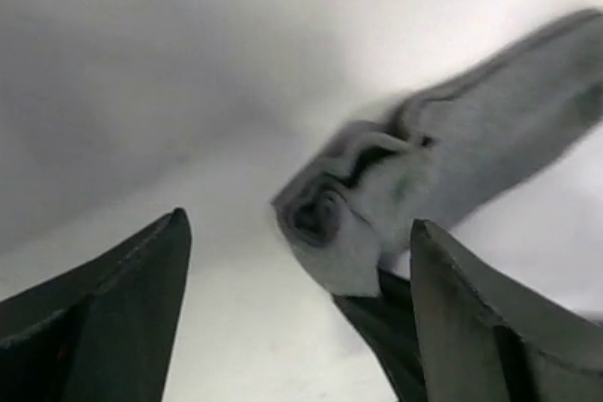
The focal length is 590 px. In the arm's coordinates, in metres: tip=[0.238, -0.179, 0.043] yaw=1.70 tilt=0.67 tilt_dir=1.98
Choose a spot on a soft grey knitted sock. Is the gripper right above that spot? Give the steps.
Soft grey knitted sock: pixel (481, 132)
Where the gripper would land: (222, 148)
Offset right in the image ≈ 0.115 m
Offset up in the image ≈ -0.041 m (measured in the arm's xy plane; from this camera angle, the point appears above the landing spot)
Image right, in the arm's axes = (cos(yaw), sin(yaw)) = (cos(1.70), sin(1.70)) = (-0.129, 0.992)
Image up, in the arm's axes = (-sin(yaw), cos(yaw)) = (-0.992, -0.129)
Move = offset right · image right + offset up · image up = 0.115 · (-0.129, 0.992) + (-0.041) · (-0.992, -0.129) = (0.026, 0.119) m
Goal = tip + move = (0.238, -0.179) + (0.026, 0.119) = (0.264, -0.060) m
Distance to move = √(0.026² + 0.119²) = 0.122 m
Lined up (within 0.02 m)? 0.122 ≥ 0.02, so no
